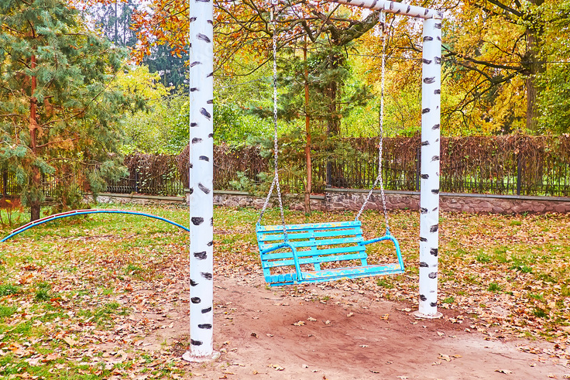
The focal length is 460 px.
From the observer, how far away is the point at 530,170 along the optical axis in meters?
12.8

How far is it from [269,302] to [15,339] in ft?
9.54

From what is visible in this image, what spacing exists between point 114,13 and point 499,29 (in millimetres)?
38530

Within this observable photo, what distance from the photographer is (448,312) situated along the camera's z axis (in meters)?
5.78

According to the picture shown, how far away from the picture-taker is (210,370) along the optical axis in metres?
4.15

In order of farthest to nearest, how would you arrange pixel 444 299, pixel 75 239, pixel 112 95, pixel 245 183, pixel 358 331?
pixel 245 183 > pixel 112 95 > pixel 75 239 > pixel 444 299 > pixel 358 331

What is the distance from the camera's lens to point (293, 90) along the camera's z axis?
1231cm

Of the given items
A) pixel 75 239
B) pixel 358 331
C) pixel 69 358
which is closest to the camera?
pixel 69 358

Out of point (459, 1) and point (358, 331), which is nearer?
point (358, 331)

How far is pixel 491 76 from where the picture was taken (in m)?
21.4

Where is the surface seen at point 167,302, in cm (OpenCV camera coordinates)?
(-153, 147, 600)

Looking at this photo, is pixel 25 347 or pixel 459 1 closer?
pixel 25 347

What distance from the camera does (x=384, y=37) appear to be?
5.48 metres

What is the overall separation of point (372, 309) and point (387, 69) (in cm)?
1825

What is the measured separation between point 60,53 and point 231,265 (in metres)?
6.98

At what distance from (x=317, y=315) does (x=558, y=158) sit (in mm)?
10133

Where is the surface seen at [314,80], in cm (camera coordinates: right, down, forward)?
(77, -286, 1182)

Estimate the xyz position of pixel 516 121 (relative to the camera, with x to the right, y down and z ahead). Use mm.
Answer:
(12437, -3720, 24576)

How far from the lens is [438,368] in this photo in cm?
424

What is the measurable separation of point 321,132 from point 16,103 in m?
7.68

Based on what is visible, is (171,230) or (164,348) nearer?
(164,348)

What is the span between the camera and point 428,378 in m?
4.04

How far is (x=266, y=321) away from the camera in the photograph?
213 inches
